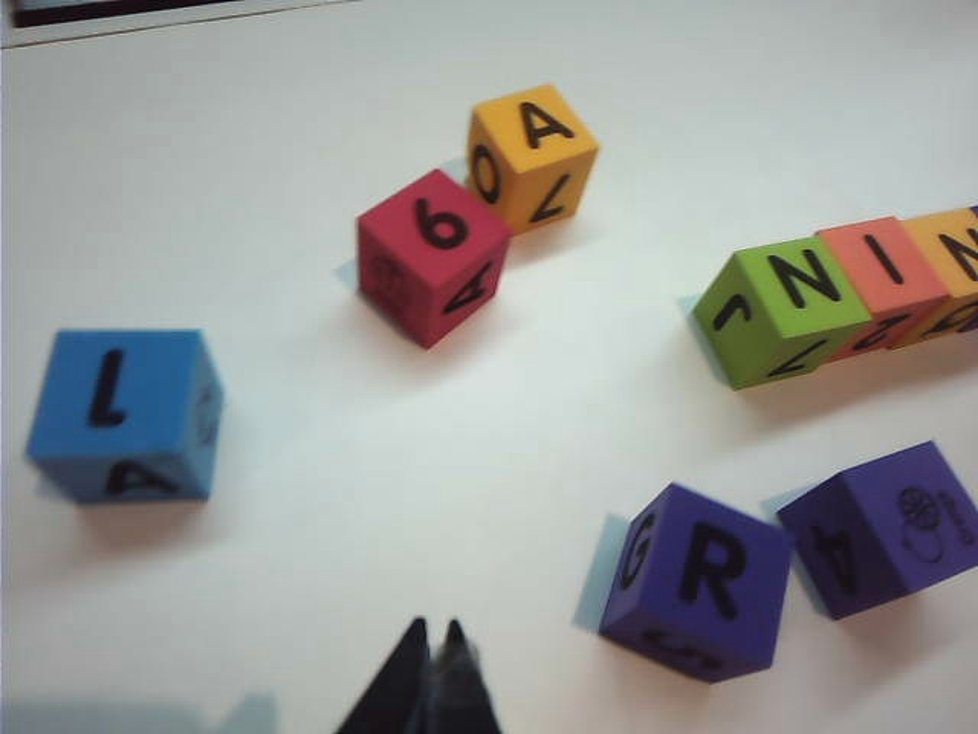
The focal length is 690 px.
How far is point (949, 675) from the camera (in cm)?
29.9
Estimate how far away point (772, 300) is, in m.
0.321
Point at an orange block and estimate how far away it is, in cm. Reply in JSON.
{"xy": [897, 286], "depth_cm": 33.8}
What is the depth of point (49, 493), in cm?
27.9
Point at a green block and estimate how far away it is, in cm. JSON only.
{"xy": [783, 306], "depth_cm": 32.0}
